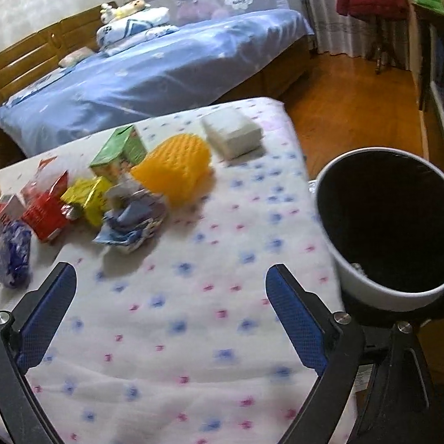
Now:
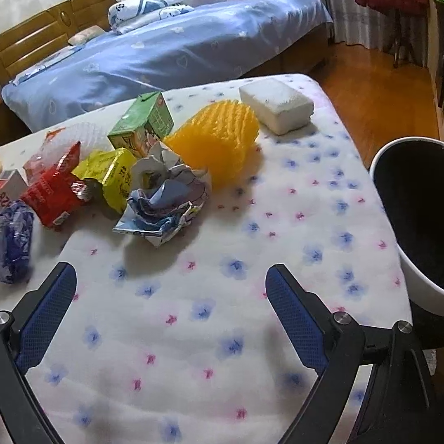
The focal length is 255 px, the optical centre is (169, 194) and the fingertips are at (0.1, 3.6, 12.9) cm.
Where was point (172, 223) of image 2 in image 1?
[137, 235]
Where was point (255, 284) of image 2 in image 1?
[199, 281]
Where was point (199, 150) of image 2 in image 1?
[155, 178]
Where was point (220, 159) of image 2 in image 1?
[172, 184]
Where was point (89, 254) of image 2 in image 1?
[76, 262]
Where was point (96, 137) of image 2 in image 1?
[81, 166]
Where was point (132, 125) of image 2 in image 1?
[109, 156]
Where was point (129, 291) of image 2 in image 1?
[105, 289]
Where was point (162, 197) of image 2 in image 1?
[128, 216]
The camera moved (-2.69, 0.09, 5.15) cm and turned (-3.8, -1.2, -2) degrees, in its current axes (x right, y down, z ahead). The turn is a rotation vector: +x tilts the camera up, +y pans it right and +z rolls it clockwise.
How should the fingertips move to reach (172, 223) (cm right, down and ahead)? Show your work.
Match in image 1: (137, 235)
Lens distortion: small
Corrected for the turn = (137, 235) rotated by (3.8, 1.2, 2) degrees = (142, 217)
Shift in x = 142 − 172 = -30 px
Pixels from centre = 142 − 169 = -27 px
Depth = (focal length × move right − pixels from centre × move ahead) / shift = (255 × (-2.69) − (-27) × 5.15) / (-30) = (-685.95 − (-139.05)) / (-30) = -546.9 / (-30) = 18.2 cm
Right of the camera = (x − centre x) × depth / focal length = (172 − 169) × 18.2 / 255 = 0.2 cm
Down from the camera = (y − centre y) × depth / focal length = (223 − 194) × 18.2 / 255 = 2.1 cm
Offset = (right, down, depth) − fingertips = (0.2, 2.1, 18.2) − (0.1, 3.6, 12.9) = (0.1, -1.5, 5.3) cm
Is that point where the fingertips would close? no
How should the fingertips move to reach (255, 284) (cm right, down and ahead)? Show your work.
Match in image 1: (199, 281)
Lens distortion: too large to triangulate
Depth by eye ≈ 14.0 cm
Right of the camera ≈ 5.2 cm
Down from the camera ≈ 5.4 cm
Offset = (right, down, depth) − fingertips = (5.2, 5.4, 14.0) − (0.1, 3.6, 12.9) = (5.1, 1.8, 1.1) cm
Is that point where the fingertips would close? no
